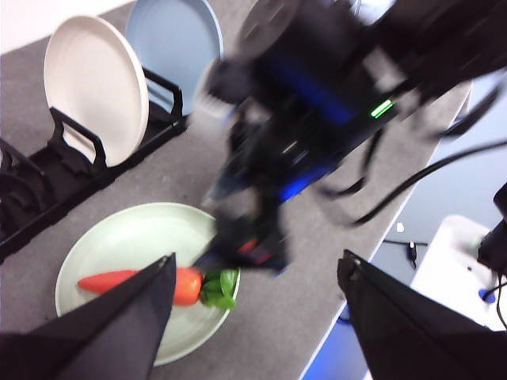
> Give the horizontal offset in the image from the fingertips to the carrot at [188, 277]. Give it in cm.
left 7.7 centimeters
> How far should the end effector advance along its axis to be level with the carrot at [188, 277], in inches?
about 8.8 inches
